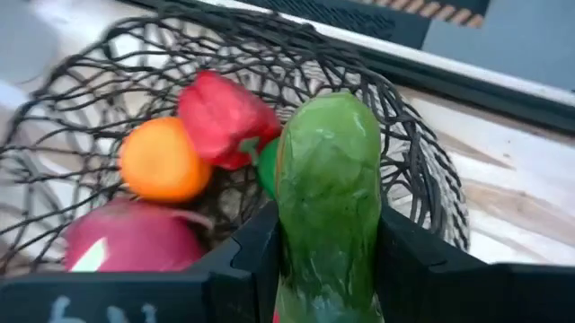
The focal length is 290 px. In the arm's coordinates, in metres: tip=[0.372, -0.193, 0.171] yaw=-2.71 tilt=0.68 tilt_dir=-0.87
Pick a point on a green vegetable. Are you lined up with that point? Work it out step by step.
Green vegetable: at (328, 153)
Where the gripper would land if lowered vertically: (317, 212)
Gap right in the image: about 0.008 m
Gap up in the image: about 0.012 m
Image right, in the arm's axes = (cos(yaw), sin(yaw)) = (cos(-2.71), sin(-2.71)) = (-0.908, -0.418)
Image up, in the arm's axes = (-sin(yaw), cos(yaw)) = (0.418, -0.908)
Move = gap right * image right + gap up * image up = 0.008 * (-0.908, -0.418) + 0.012 * (0.418, -0.908) = (-0.002, -0.014) m
Target = tip + move = (0.372, -0.193) + (-0.002, -0.014) = (0.370, -0.207) m
Length of the move = sqrt((-0.002)^2 + (-0.014)^2) = 0.014 m
Lined up (within 0.02 m)? 0.014 < 0.02, so yes
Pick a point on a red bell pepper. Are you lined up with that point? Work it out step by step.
Red bell pepper: at (230, 121)
Where the gripper would land if lowered vertically: (317, 212)
Gap right in the image: about -0.077 m
Gap up in the image: about 0.084 m
Image right, in the arm's axes = (cos(yaw), sin(yaw)) = (cos(-2.71), sin(-2.71)) = (-0.908, -0.418)
Image up, in the arm's axes = (-sin(yaw), cos(yaw)) = (0.418, -0.908)
Move = gap right * image right + gap up * image up = -0.077 * (-0.908, -0.418) + 0.084 * (0.418, -0.908) = (0.105, -0.044) m
Target = tip + move = (0.372, -0.193) + (0.105, -0.044) = (0.477, -0.237) m
Length of the move = sqrt(0.105^2 + (-0.044)^2) = 0.114 m
Lined up (within 0.02 m)? 0.114 >= 0.02, so no
